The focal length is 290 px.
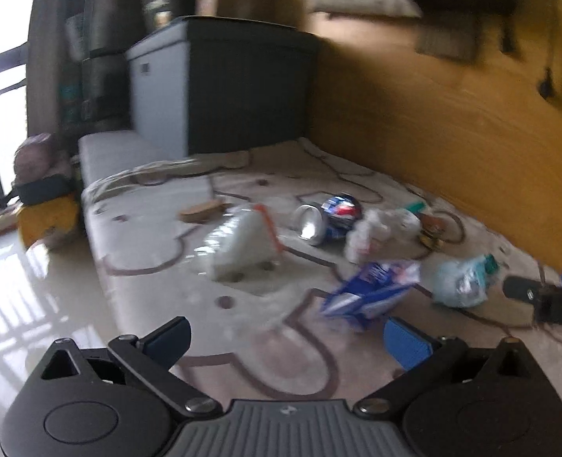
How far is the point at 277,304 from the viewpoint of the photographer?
0.313 m

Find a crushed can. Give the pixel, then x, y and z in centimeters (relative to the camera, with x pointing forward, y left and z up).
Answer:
[332,216], at (42.1, -7.5, 1.8)

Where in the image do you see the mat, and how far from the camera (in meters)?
[150, 235], 0.407 meters

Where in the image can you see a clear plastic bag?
(239,241)

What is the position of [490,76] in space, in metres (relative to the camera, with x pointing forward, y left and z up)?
(0.395, -0.390, 0.299)

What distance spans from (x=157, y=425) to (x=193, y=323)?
243 mm

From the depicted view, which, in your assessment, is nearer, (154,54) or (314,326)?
(314,326)

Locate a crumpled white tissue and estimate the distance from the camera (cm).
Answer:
(371, 232), 37.7 cm

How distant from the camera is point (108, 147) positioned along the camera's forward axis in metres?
0.855

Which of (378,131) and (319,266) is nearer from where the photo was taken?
(319,266)

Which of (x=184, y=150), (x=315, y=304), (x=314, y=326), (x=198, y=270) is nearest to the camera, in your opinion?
(x=314, y=326)

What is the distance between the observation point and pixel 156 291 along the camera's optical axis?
1.019ft

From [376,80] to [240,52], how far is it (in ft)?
1.050

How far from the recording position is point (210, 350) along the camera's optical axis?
25.1 cm

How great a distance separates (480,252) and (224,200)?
1.541 ft

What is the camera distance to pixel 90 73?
3.039ft

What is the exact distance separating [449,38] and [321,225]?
0.452m

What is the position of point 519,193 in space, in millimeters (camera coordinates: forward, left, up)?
(419, -450, 77)

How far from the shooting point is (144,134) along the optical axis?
3.003ft

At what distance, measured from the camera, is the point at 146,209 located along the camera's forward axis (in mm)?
469

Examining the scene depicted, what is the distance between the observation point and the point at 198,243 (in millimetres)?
401
